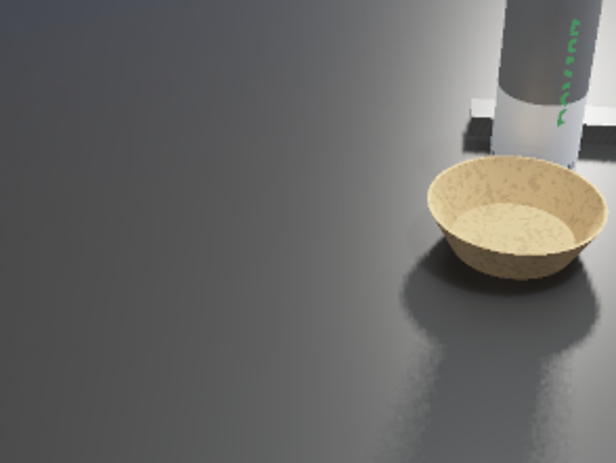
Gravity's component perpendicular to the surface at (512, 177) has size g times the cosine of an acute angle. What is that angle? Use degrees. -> 62°
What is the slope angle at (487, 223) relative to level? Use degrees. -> 0°
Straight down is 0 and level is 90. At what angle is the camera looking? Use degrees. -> 55°
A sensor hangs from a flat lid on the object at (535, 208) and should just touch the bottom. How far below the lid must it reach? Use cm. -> 2.4 cm
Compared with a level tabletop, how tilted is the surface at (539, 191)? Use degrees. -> 61°
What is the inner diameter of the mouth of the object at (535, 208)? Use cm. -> 9.5 cm
